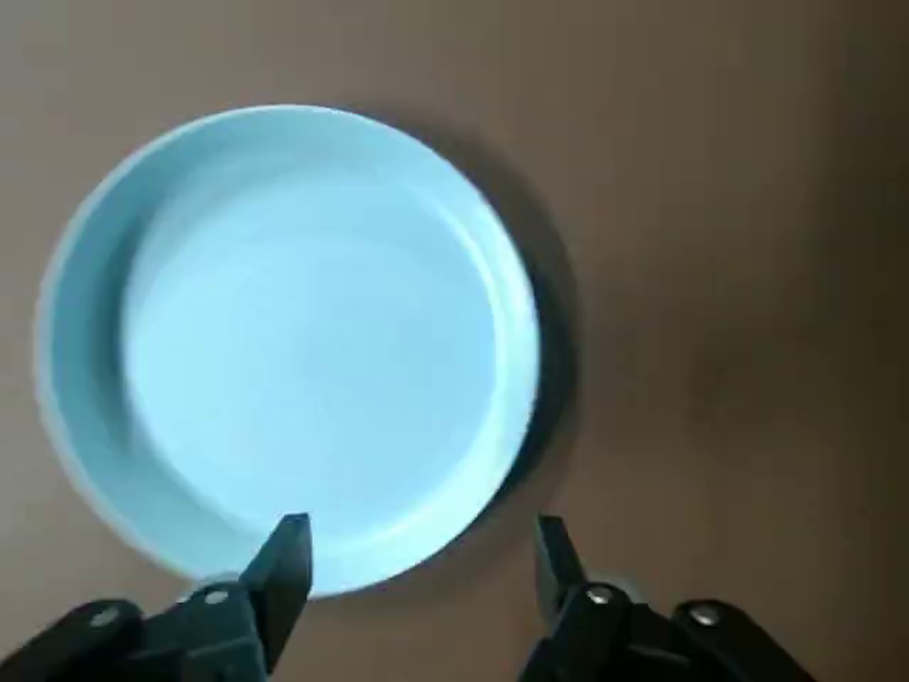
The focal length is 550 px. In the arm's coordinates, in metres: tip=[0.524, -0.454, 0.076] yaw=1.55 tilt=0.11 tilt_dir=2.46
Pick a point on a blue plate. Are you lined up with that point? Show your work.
Blue plate: pixel (289, 313)
Going straight down, the gripper lands at: (425, 472)
Error right in the image ~ -0.053 m
Error up in the image ~ 0.065 m
Image right, in the arm's axes = (cos(yaw), sin(yaw)) = (cos(1.55), sin(1.55)) = (0.021, 1.000)
Image up, in the arm's axes = (-sin(yaw), cos(yaw)) = (-1.000, 0.021)
Move = error right * image right + error up * image up = -0.053 * (0.021, 1.000) + 0.065 * (-1.000, 0.021) = (-0.066, -0.052) m
Target = tip + move = (0.524, -0.454) + (-0.066, -0.052) = (0.458, -0.506) m
Length of the move = sqrt((-0.066)**2 + (-0.052)**2) = 0.084 m
Lined up (within 0.02 m)? 0.084 >= 0.02, so no
